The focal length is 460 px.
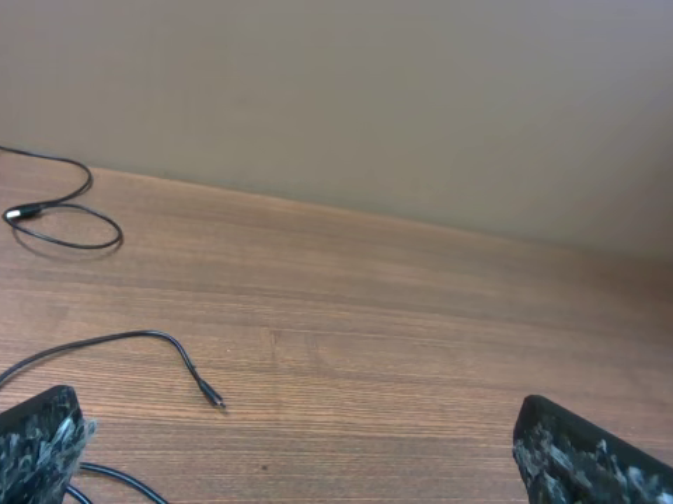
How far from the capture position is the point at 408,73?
579 millimetres

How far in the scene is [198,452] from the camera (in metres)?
0.269

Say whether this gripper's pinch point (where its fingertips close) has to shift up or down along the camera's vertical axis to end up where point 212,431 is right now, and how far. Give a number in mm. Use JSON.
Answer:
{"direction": "down", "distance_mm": 81}

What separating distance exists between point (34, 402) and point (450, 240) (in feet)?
2.062

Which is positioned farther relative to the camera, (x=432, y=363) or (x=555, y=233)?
(x=555, y=233)

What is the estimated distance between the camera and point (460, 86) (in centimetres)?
60.1

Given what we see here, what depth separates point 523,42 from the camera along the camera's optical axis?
0.585 m

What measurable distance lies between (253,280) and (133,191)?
209mm

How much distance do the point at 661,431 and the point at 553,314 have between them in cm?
16.5

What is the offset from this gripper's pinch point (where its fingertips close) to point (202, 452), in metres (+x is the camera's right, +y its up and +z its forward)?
(-0.074, -0.088, 0.175)

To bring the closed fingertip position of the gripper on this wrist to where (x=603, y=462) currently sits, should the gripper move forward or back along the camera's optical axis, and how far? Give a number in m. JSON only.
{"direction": "back", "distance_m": 0.023}

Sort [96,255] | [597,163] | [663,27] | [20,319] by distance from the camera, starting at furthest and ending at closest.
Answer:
[597,163] → [663,27] → [96,255] → [20,319]

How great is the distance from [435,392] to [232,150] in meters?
0.394

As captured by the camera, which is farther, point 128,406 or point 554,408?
point 128,406

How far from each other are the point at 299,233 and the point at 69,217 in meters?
0.252

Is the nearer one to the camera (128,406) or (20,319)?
(128,406)

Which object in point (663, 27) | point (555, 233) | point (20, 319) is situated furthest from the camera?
point (555, 233)

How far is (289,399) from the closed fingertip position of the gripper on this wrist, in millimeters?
244

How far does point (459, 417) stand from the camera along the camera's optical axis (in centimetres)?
36.2

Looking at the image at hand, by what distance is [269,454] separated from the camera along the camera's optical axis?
28.3cm

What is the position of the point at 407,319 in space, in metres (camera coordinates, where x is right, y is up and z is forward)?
(0.069, -0.067, 0.457)

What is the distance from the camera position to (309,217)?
0.597 metres

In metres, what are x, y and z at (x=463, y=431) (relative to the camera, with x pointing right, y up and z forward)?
(0.095, -0.136, 0.350)

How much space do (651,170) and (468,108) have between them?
33.4cm

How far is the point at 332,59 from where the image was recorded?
0.553 metres

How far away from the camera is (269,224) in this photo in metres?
0.551

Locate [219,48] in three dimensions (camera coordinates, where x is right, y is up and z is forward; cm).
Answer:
(-13.7, 23.8, 52.1)
